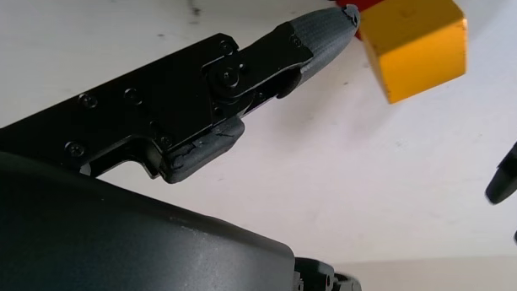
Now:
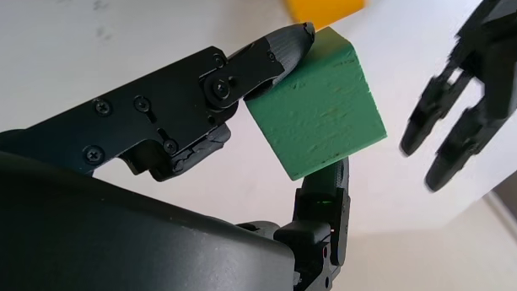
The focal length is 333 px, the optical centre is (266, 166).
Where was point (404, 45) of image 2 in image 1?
[495, 83]
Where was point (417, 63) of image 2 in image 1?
[509, 99]
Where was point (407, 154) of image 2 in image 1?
[494, 202]
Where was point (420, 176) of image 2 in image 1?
[502, 205]
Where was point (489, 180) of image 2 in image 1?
out of view
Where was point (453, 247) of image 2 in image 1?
out of view
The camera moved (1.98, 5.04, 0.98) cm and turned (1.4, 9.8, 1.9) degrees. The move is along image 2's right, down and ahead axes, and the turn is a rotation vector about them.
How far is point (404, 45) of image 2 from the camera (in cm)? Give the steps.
Same point in image 1: (495, 83)
Lens distortion: small
Without the rotation = (495, 83) rotated by (-1.4, -9.8, -1.9) degrees = (416, 93)
Shift in y = 93 - 45 = 48 px
Pixels from centre = 93 - 166 = -73 px
Depth = (focal length * move down - pixels from centre * move ahead) / shift = (333 * 5.04 - (-73) * 0.98) / 48 = (1678.32 - (-71.54)) / 48 = 1749.86 / 48 = 36.5 cm
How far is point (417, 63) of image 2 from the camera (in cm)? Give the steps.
Same point in image 1: (509, 99)
Lens distortion: small
Without the rotation = (509, 99) rotated by (-1.4, -9.8, -1.9) degrees = (428, 107)
Shift in y = 107 - 63 = 44 px
Pixels from centre = 107 - 166 = -59 px
Depth = (focal length * move down - pixels from centre * move ahead) / shift = (333 * 5.04 - (-59) * 0.98) / 44 = (1678.32 - (-57.82)) / 44 = 1736.14 / 44 = 39.5 cm
